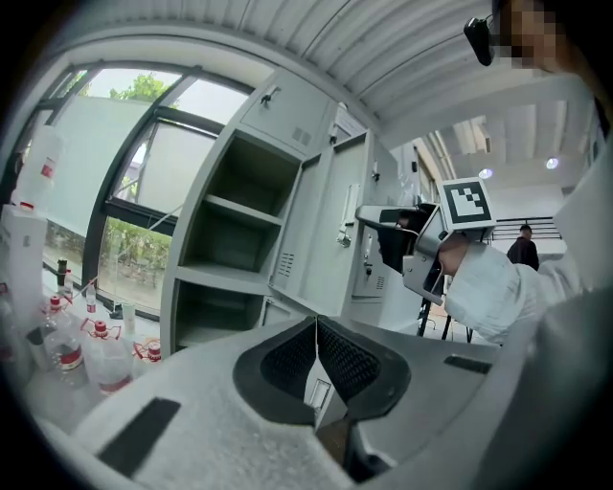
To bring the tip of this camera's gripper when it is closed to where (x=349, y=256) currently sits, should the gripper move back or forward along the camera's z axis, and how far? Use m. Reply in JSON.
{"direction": "forward", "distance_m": 0.140}

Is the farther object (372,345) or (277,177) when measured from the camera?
(277,177)

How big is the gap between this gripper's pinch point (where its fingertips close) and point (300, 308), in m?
0.243

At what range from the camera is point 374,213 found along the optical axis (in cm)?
20.2

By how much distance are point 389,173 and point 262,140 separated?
0.725 meters

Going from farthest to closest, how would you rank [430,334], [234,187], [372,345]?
[430,334] > [234,187] > [372,345]

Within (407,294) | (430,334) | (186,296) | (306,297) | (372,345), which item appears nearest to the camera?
(372,345)

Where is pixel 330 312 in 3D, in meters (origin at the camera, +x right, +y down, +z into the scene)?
(0.037, 0.122, 0.247)

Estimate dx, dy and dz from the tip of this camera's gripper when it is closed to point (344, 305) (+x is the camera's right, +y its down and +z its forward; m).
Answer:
(0.049, 0.049, 0.122)

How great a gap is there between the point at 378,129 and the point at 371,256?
1687mm

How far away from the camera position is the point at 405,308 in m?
0.760

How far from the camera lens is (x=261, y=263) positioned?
1.971ft

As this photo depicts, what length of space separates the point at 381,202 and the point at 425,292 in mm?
650

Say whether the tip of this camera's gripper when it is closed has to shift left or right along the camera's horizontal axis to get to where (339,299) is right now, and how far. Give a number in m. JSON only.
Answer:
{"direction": "right", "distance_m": 0.043}

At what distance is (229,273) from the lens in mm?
416

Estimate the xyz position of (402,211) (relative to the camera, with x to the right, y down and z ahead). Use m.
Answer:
(0.121, -0.045, 0.169)

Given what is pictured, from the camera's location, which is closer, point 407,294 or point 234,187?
point 234,187

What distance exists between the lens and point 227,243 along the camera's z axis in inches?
26.58

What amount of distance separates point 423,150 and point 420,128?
3.323 m

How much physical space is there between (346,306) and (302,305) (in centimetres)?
13.1

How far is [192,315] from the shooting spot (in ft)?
1.518

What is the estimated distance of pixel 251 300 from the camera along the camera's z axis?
0.604m

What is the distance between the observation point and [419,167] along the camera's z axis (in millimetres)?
3083

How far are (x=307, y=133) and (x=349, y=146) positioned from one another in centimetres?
23.5

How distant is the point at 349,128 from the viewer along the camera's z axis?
580 millimetres

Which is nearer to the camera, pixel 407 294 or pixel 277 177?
pixel 277 177

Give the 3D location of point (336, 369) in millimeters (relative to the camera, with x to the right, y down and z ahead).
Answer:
(17, 81, 76)
